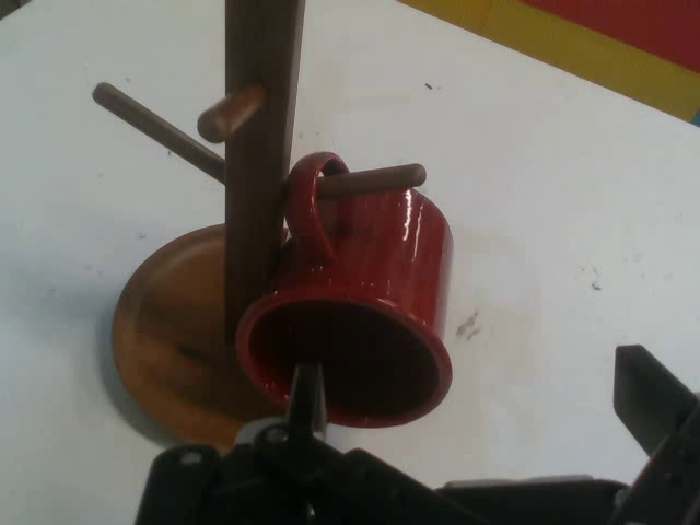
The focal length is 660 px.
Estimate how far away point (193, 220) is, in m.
0.45
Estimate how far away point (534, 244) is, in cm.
48.4
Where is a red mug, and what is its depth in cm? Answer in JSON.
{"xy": [370, 330], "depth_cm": 35.8}
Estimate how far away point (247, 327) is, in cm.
30.2
